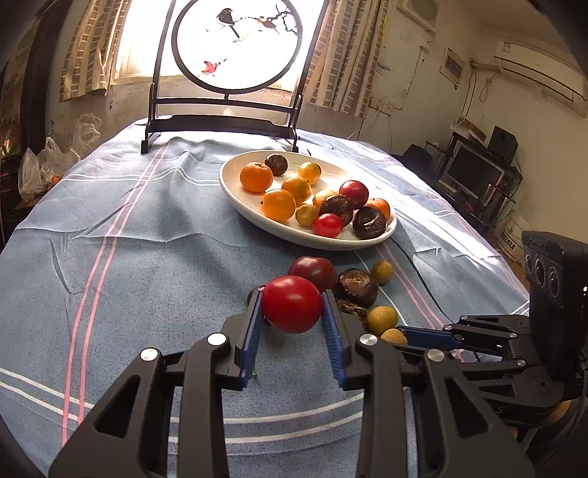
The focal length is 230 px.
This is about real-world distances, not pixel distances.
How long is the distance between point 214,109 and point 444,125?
5.509 ft

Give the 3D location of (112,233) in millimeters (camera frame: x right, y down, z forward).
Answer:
(-191, -8, 185)

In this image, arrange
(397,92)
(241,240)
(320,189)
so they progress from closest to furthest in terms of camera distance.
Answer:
(241,240) → (320,189) → (397,92)

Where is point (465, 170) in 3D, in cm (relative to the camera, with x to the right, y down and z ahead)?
(125.5, -51.4, 122.1)

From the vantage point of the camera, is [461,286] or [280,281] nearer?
[280,281]

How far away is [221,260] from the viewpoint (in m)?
0.191

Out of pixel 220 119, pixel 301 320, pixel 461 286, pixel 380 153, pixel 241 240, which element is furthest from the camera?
pixel 380 153

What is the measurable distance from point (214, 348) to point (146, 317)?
0.351 ft

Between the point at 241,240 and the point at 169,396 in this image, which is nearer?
the point at 169,396

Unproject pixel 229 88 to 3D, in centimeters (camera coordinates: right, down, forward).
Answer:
(-13.9, -34.4, 41.1)

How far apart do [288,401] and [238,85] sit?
0.557 meters

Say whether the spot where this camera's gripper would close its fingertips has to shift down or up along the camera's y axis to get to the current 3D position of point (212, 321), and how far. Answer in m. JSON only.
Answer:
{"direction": "down", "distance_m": 0.026}

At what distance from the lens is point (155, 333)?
0.132m

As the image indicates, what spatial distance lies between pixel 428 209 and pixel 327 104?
79.4 cm

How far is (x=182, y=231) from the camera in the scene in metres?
0.208

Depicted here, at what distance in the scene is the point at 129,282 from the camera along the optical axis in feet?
0.508

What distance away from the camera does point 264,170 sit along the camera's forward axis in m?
0.290

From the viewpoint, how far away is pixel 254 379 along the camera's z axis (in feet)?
0.423

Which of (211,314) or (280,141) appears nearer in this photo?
(211,314)

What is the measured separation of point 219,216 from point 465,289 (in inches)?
14.16

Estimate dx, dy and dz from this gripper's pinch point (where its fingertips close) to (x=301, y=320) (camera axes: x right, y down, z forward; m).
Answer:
(0.005, 0.003, -0.025)

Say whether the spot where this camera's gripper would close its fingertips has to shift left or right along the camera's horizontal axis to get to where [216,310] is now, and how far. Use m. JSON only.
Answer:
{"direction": "left", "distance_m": 0.059}

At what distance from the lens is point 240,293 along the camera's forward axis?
0.178 metres

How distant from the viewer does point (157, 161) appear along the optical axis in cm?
33.0

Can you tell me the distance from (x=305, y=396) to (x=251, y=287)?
98 millimetres

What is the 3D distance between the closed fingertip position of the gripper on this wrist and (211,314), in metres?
0.072

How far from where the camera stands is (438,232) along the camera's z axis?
389 millimetres
